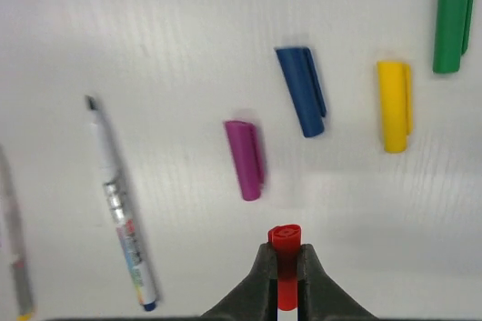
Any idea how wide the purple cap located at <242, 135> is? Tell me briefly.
My estimate is 1.5 cm.
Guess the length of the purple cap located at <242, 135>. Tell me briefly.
Around 4.1 cm long.
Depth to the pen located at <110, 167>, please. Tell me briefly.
That's 18.7 cm.
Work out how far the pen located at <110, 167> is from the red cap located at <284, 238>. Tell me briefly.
About 11.1 cm, straight-line.
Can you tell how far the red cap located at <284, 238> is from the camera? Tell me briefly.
13.6 cm.
